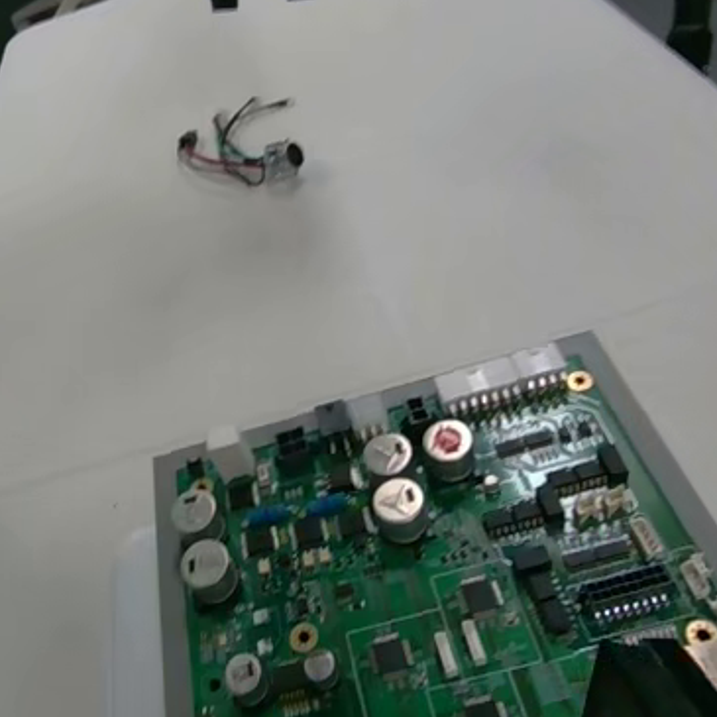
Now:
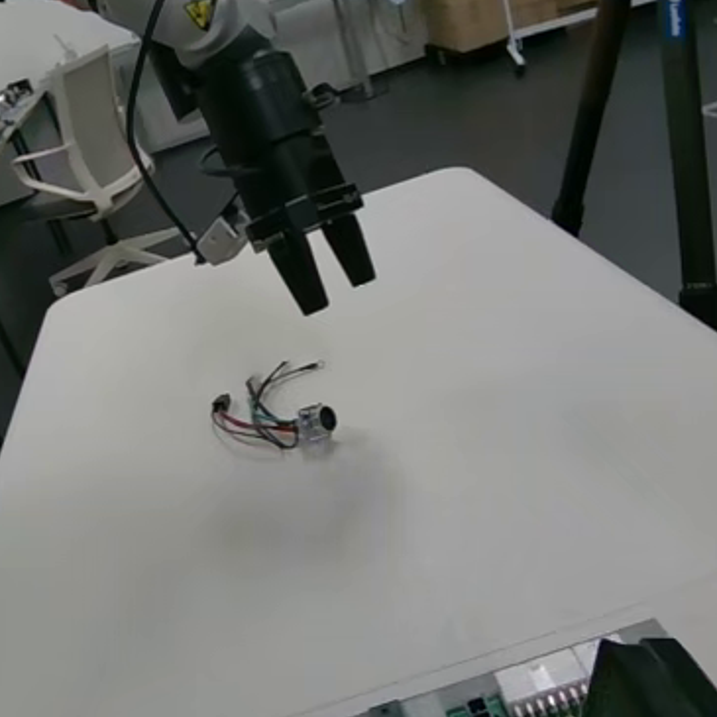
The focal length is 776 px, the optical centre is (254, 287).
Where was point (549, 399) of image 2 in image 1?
[519, 138]
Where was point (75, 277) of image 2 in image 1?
[39, 14]
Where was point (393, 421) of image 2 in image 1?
[361, 158]
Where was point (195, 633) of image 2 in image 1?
[161, 353]
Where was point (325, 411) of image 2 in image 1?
[292, 148]
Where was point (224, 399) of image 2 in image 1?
[191, 136]
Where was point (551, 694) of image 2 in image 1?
[484, 394]
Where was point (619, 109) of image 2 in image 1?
out of view
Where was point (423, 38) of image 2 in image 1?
out of view
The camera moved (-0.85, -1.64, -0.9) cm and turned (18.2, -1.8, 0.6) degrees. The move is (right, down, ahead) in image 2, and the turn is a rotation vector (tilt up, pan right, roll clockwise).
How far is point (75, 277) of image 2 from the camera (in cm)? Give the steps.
In image 1: (39, 14)
Lens distortion: small
With the camera's turn undone = (39, 14) rotated by (-18.2, 1.8, -0.6) degrees = (75, 274)
Shift in y = 274 - 277 = -3 px, too small to triangulate
Estimated depth ≈ 358.1 cm
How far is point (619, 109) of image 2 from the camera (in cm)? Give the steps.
In image 1: out of view, so can't triangulate
Estimated depth ≈ 346.0 cm
